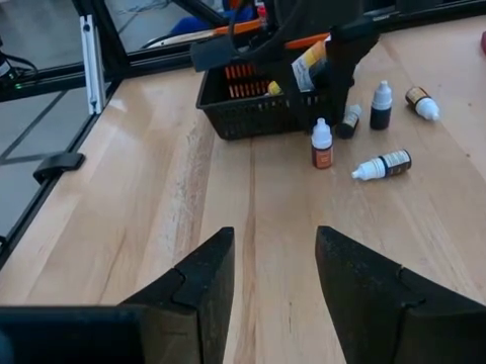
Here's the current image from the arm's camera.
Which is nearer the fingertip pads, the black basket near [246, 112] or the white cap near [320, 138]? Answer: white cap
